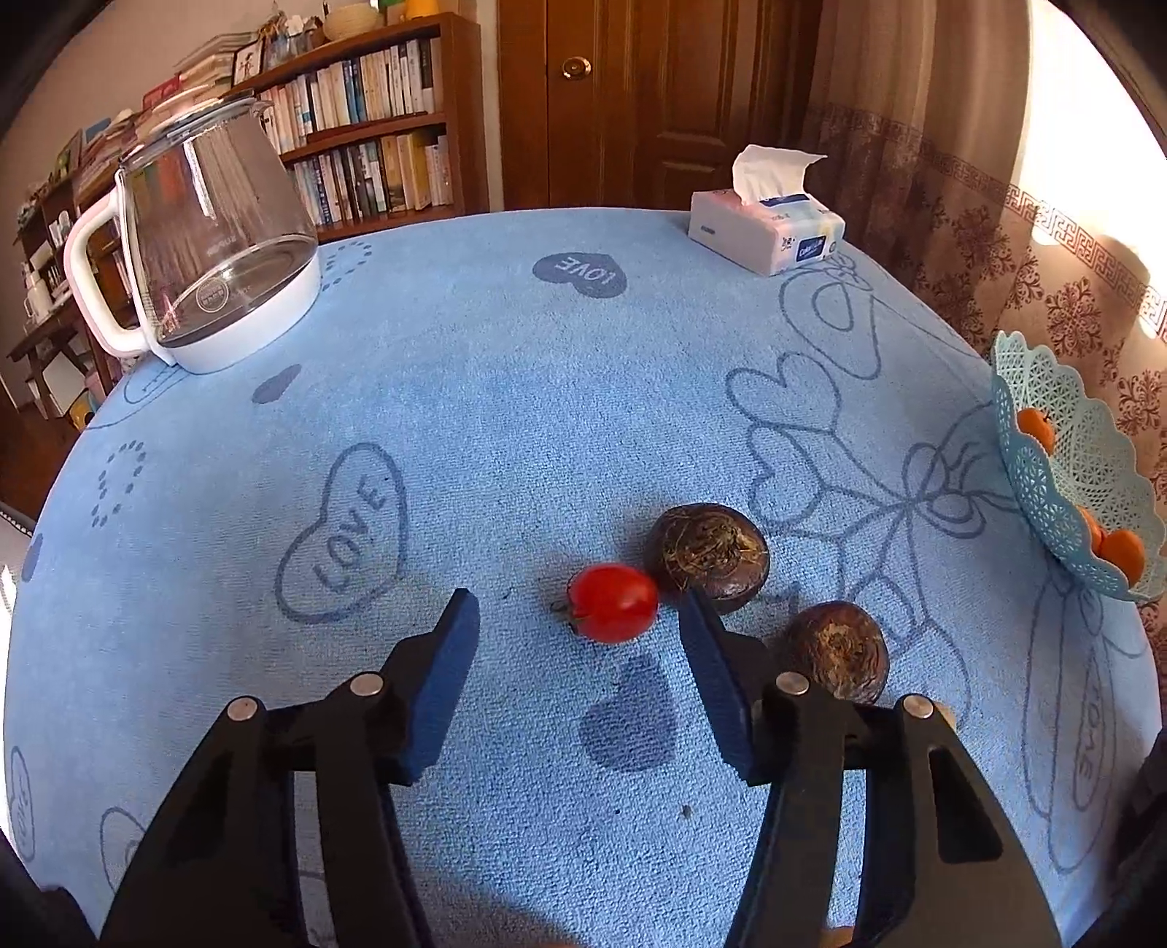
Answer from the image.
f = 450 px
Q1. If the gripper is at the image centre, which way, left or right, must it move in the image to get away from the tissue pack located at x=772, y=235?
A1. left

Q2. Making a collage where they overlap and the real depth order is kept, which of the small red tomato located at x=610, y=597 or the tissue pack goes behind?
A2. the tissue pack

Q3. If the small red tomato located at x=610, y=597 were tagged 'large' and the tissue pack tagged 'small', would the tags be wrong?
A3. yes

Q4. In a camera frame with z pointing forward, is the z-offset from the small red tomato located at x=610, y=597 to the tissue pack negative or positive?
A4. positive

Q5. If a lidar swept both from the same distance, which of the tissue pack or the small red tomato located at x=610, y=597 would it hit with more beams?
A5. the tissue pack

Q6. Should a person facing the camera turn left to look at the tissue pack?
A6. yes

